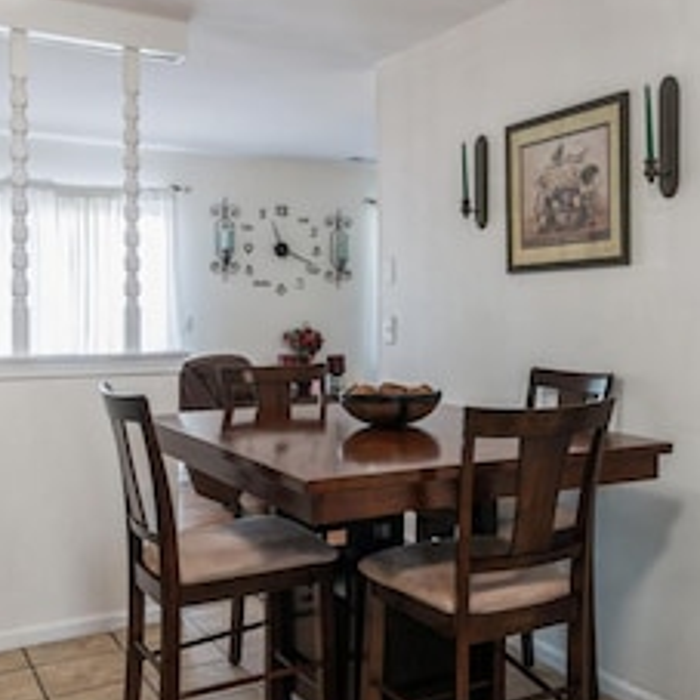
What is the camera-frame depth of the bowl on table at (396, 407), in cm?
245.5
